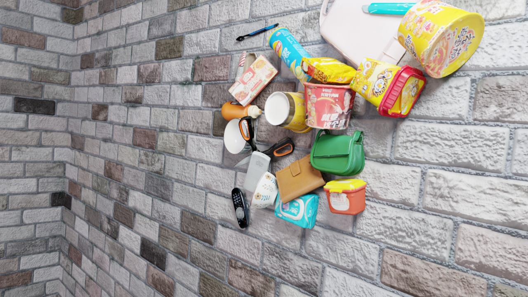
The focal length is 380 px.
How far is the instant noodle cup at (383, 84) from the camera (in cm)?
84.5
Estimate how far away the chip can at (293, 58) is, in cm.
106.2
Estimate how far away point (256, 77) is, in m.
1.155
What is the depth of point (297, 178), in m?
1.022
